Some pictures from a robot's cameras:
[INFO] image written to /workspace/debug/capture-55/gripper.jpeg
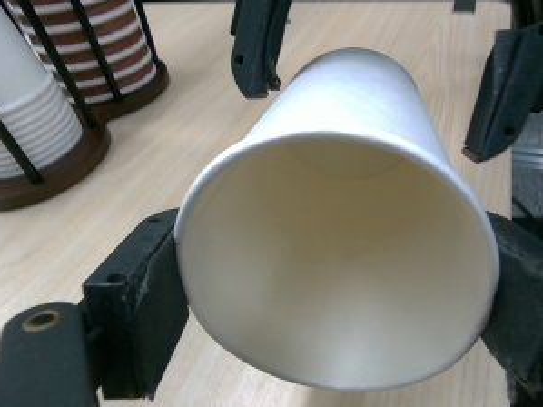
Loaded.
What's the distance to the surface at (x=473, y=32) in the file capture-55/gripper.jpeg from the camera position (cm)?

35 cm

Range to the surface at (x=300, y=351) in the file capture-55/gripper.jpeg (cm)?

9 cm

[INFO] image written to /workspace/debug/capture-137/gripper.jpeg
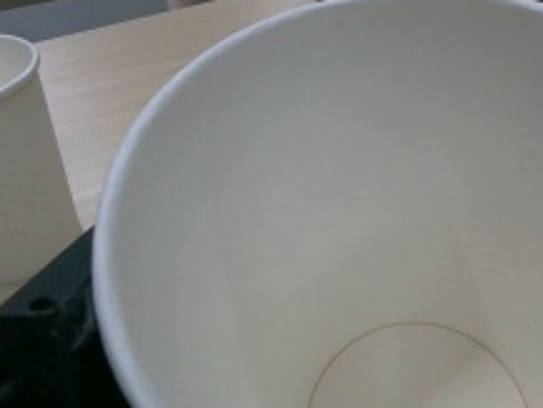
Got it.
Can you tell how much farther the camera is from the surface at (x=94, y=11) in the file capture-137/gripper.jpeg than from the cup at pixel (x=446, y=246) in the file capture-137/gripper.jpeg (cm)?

215 cm

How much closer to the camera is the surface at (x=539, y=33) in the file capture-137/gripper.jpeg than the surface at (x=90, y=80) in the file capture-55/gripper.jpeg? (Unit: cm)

24 cm

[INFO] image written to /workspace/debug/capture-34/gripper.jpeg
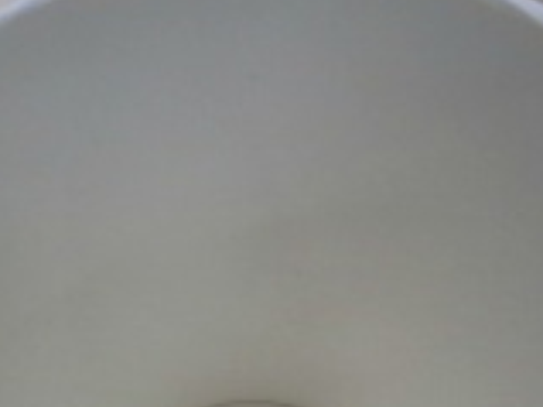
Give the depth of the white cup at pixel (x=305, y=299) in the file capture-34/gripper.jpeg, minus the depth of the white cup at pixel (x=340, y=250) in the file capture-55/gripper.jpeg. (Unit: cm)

2 cm

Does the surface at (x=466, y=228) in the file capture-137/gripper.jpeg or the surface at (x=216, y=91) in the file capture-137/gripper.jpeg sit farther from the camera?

the surface at (x=466, y=228) in the file capture-137/gripper.jpeg

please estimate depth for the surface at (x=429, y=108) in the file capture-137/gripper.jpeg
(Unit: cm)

9 cm

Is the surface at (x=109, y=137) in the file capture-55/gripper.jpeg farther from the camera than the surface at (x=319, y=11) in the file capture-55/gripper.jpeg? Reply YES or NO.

NO

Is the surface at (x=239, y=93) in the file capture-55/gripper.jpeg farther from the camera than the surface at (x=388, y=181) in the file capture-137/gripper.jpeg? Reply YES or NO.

YES

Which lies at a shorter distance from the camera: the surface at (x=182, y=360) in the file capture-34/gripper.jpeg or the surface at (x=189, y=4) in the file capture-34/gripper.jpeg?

the surface at (x=189, y=4) in the file capture-34/gripper.jpeg

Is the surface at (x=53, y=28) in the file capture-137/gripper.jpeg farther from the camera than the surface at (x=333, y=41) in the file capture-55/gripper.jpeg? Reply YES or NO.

YES

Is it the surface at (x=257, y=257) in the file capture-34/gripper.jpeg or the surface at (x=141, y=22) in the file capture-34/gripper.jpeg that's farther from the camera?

the surface at (x=257, y=257) in the file capture-34/gripper.jpeg

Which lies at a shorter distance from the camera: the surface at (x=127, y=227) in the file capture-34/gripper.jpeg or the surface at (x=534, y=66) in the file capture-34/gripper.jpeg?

the surface at (x=534, y=66) in the file capture-34/gripper.jpeg

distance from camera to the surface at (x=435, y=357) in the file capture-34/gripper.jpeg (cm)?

12 cm

